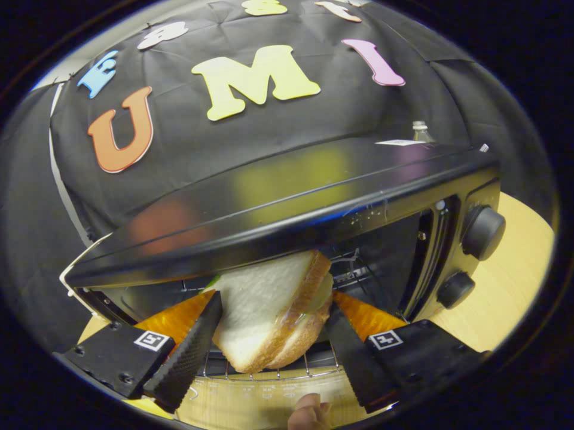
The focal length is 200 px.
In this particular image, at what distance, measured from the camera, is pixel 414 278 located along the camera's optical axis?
11.2 cm

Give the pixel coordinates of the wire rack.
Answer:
[278,376]

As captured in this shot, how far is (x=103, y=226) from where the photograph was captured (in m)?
0.474

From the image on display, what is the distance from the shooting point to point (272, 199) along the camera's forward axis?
96mm

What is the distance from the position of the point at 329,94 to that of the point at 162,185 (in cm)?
57.6

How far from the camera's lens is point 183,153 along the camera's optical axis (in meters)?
0.467

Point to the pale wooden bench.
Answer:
[512, 268]

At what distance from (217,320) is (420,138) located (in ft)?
1.346

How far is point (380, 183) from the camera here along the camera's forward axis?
78mm

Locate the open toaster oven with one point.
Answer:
(304, 197)

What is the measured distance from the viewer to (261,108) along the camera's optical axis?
46.3cm

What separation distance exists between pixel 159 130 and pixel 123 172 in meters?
0.193

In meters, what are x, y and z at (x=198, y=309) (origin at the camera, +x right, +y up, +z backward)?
(-0.057, -0.071, -0.105)

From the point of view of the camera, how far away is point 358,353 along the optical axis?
0.062 metres

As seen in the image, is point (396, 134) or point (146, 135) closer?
point (146, 135)

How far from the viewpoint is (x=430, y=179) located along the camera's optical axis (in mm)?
69

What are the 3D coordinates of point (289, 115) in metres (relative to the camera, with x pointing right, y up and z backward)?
(0.013, 0.314, -0.474)

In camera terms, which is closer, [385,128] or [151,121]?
[151,121]

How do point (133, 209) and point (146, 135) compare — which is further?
point (133, 209)

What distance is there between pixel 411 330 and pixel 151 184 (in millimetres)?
638
